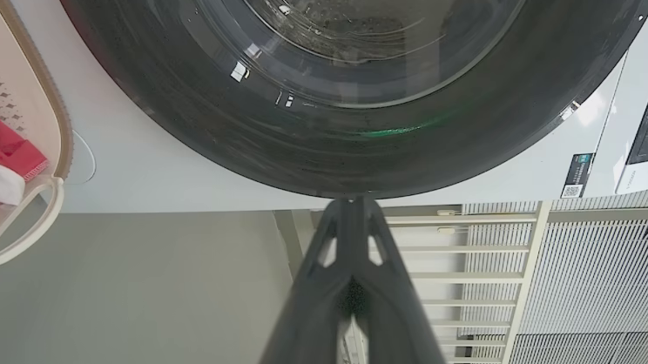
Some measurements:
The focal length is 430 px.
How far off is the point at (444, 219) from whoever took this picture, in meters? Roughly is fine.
From the viewpoint of this photo, the point at (444, 219) is 1.69m away.
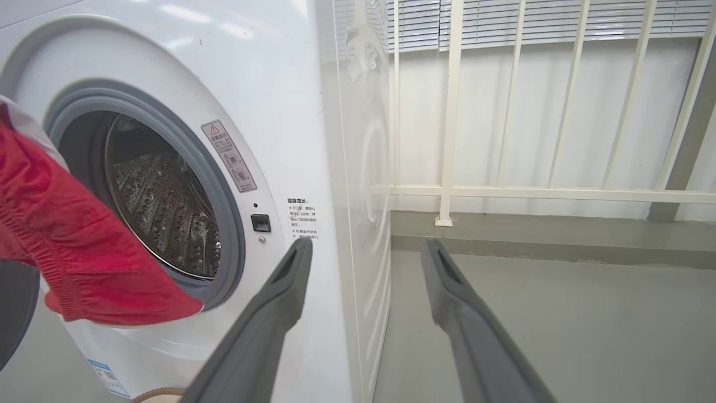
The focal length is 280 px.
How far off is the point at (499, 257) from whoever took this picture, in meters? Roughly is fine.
From the viewpoint of this photo, the point at (499, 257) is 1.12m away.
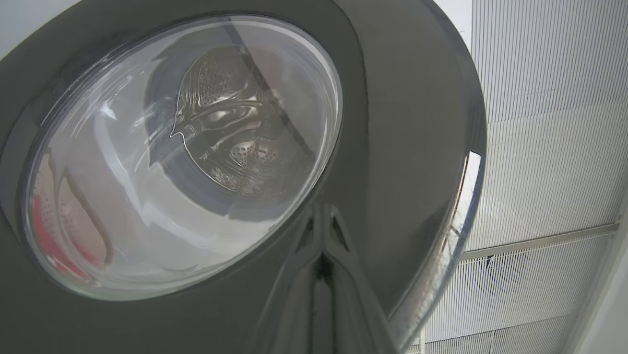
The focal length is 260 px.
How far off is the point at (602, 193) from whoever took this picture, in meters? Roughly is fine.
From the viewpoint of this photo, the point at (602, 193) is 1.48m away.
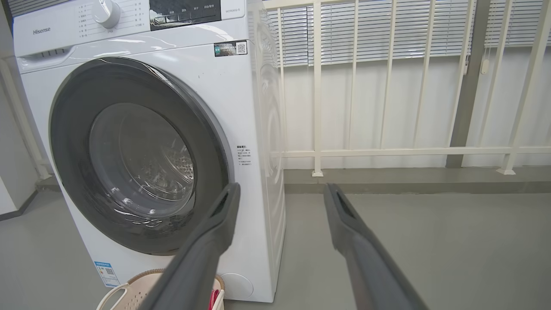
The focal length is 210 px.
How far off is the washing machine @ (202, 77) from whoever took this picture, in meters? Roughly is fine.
From the viewpoint of this photo, the washing machine @ (202, 77) is 0.44m away.
